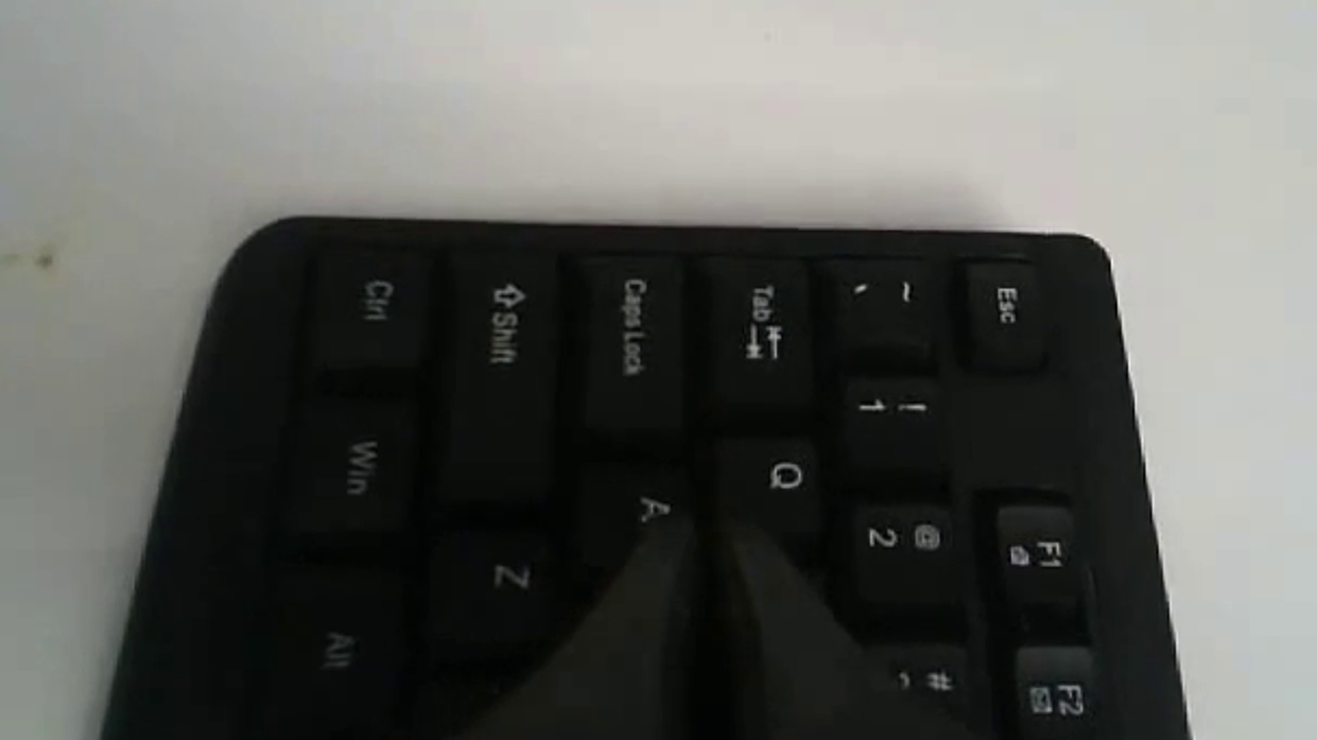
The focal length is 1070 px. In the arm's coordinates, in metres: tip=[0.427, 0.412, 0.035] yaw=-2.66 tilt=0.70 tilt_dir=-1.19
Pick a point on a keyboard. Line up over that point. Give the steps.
Keyboard: pixel (441, 419)
Where the gripper would land: (670, 666)
Gap right in the picture ≈ -0.035 m
Gap up in the picture ≈ 0.032 m
Picture right, in the arm's axes = (cos(yaw), sin(yaw)) = (cos(-2.66), sin(-2.66)) = (-0.886, -0.463)
Picture up, in the arm's axes = (-sin(yaw), cos(yaw)) = (0.463, -0.886)
Move = gap right * picture right + gap up * picture up = -0.035 * (-0.886, -0.463) + 0.032 * (0.463, -0.886) = (0.046, -0.012) m
Goal = tip + move = (0.427, 0.412) + (0.046, -0.012) = (0.473, 0.400) m
Length of the move = sqrt(0.046^2 + (-0.012)^2) = 0.048 m
Already lined up (within 0.02 m)? 0.048 >= 0.02, so no
